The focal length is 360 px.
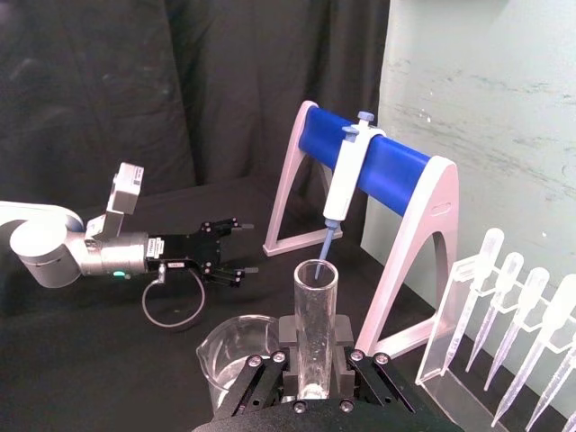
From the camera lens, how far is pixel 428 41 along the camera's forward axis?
77.6 cm

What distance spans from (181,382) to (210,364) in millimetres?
123

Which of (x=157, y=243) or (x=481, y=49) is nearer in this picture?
(x=157, y=243)

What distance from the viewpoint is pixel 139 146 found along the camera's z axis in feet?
2.663

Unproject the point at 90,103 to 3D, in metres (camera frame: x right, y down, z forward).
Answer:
(-0.409, -0.234, 0.730)

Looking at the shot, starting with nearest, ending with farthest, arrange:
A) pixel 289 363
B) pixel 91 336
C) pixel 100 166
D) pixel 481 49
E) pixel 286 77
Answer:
pixel 289 363, pixel 91 336, pixel 481 49, pixel 100 166, pixel 286 77

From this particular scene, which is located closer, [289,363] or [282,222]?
[289,363]

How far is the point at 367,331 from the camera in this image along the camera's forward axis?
43.6 centimetres

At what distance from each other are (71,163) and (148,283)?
38.1 centimetres

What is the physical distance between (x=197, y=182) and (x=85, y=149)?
26.8 centimetres

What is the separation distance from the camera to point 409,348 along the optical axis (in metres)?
0.483

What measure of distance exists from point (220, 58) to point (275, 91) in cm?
15.2

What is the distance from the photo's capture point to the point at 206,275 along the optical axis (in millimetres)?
476

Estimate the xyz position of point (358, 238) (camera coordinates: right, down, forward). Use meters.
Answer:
(0.230, 0.069, 1.146)

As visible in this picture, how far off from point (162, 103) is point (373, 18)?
518 mm

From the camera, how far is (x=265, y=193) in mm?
892

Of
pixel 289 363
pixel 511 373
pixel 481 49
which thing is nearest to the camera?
pixel 289 363

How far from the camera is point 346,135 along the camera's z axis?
42.5 cm

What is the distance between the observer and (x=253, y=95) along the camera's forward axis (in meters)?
0.865

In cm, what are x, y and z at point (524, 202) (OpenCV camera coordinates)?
(45.9, -2.7, 68.2)

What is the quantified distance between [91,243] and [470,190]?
0.736 m

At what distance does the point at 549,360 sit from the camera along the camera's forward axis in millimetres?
658

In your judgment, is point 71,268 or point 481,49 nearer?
point 71,268
